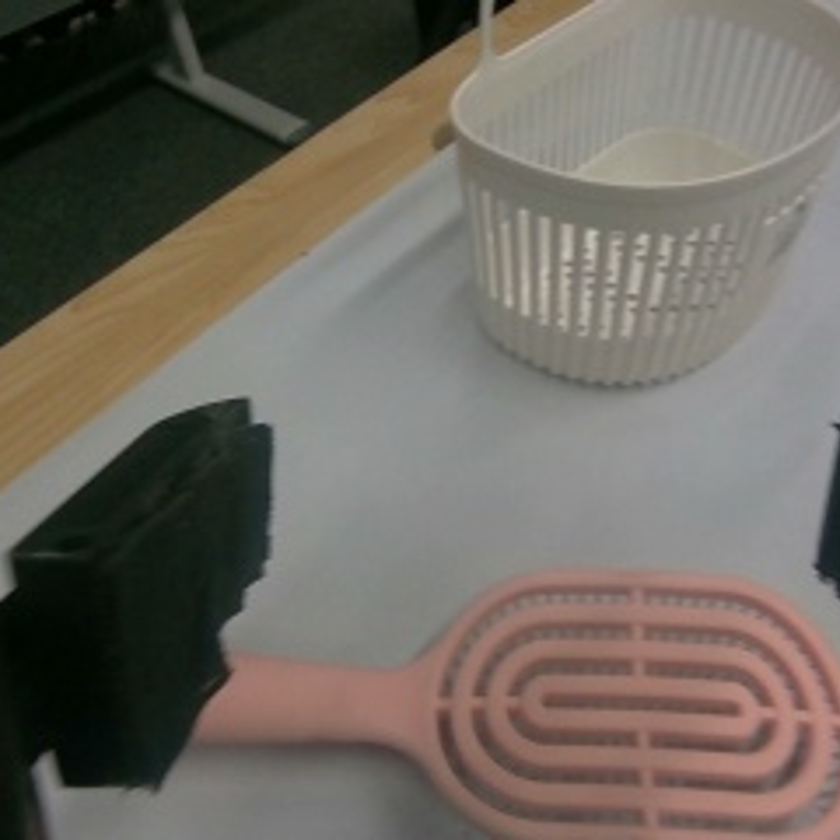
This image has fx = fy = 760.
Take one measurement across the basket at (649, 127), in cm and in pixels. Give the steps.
True size ≈ 12.1 cm
Edge pixels: (463, 192), (813, 192)
Size in the image = 813 − 463 = 350 px
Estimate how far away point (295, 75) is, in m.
1.738
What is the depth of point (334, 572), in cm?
26.4
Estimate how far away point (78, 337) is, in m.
0.375
